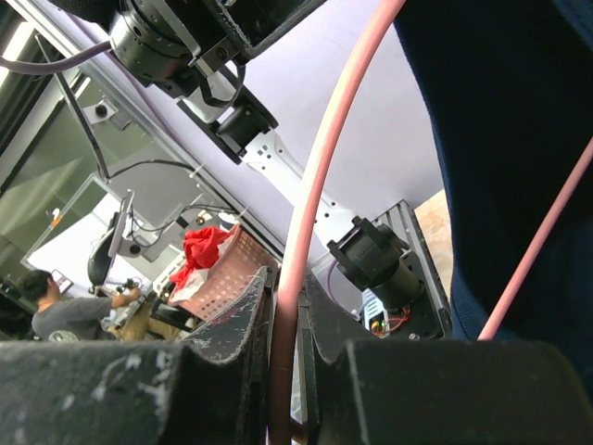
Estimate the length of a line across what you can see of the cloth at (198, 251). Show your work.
Physical size ≈ 18.1 cm
Edges: (180, 288), (211, 227)
Apparent size = √((211 − 180)² + (288 − 227)²) = 68 px
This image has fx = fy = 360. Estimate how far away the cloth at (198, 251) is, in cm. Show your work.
Distance = focal length × physical size / apparent size = 360 × 18.1 / 68 = 95.8 cm
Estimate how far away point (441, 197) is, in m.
0.704
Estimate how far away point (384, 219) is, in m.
0.806
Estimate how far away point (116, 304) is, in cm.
277.2
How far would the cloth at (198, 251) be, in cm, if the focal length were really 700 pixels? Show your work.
Distance = focal length × physical size / apparent size = 700 × 18.1 / 68 = 186.3 cm
